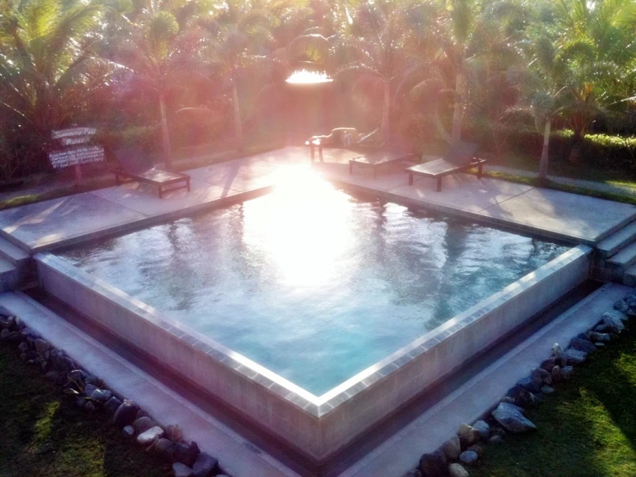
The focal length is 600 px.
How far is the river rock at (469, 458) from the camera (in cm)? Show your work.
Opposite edges: (459, 457), (478, 457)
Physical size: about 18.5 cm
Apparent size = 478 - 459 = 19 px
Distance = focal length * physical size / apparent size = 600 * 18.5 / 19 = 584.2 cm
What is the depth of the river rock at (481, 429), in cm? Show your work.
Opposite edges: (477, 420), (488, 437)
Physical size: about 20.4 cm
Apparent size = sqrt((488 - 477)^2 + (437 - 420)^2) = 20 px
Distance = focal length * physical size / apparent size = 600 * 20.4 / 20 = 612.0 cm
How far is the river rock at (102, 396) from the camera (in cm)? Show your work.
Opposite edges: (90, 394), (111, 397)
Physical size: about 23.5 cm
Apparent size = sqrt((111 - 90)^2 + (397 - 394)^2) = 21 px
Distance = focal length * physical size / apparent size = 600 * 23.5 / 21 = 671.4 cm
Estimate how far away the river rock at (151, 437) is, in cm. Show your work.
Opposite edges: (138, 444), (162, 428)
Physical size: about 28.6 cm
Apparent size = sqrt((162 - 138)^2 + (444 - 428)^2) = 29 px
Distance = focal length * physical size / apparent size = 600 * 28.6 / 29 = 591.7 cm
